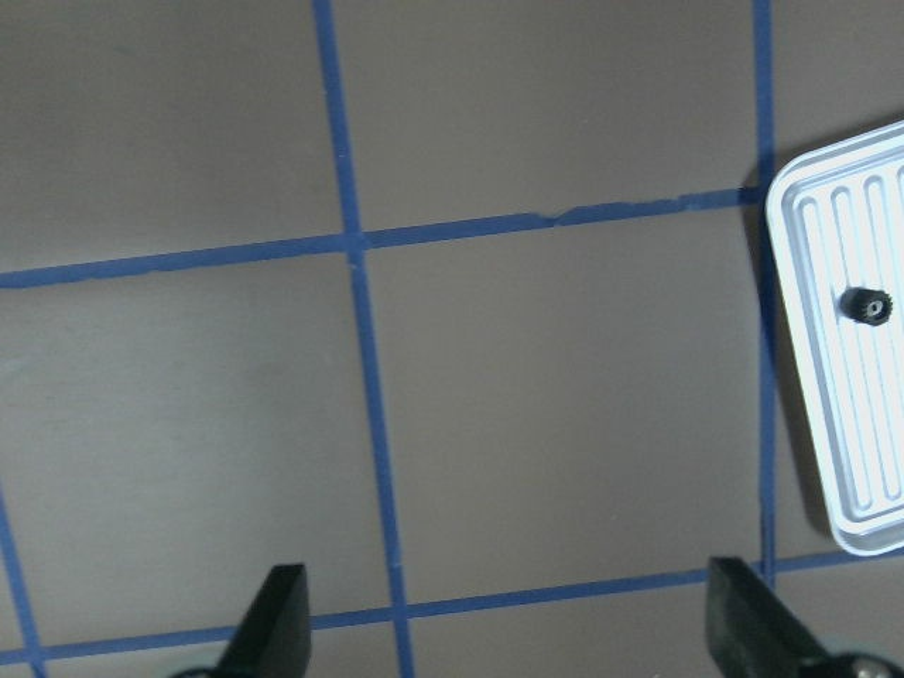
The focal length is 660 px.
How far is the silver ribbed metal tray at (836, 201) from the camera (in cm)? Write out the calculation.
Actual size ≈ 24.3 cm
Edge pixels: (835, 144), (835, 538)
Size in the image = 538 − 144 = 394 px
Depth = focal length × actual size ÷ size in the image = 660 × 24.3 ÷ 394 = 40.7 cm
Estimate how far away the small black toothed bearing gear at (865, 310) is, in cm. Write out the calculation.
Actual size ≈ 2.1 cm
Edge pixels: (864, 323), (868, 288)
Size in the image = √((868 − 864)² + (323 − 288)²) = 35 px
Depth = focal length × actual size ÷ size in the image = 660 × 2.1 ÷ 35 = 39.6 cm
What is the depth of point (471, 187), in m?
0.38
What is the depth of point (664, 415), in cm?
40.9
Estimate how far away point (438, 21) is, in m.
0.36
